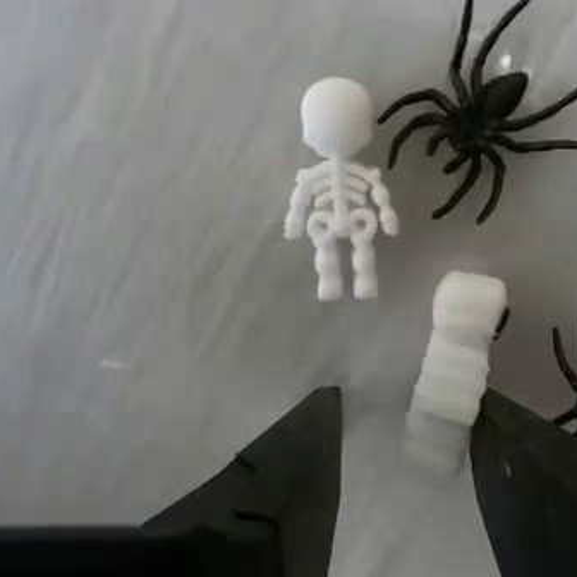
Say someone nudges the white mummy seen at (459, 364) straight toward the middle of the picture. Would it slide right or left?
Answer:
Left.
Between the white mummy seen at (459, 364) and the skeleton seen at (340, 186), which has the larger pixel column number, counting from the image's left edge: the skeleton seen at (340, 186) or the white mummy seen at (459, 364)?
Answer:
The white mummy.
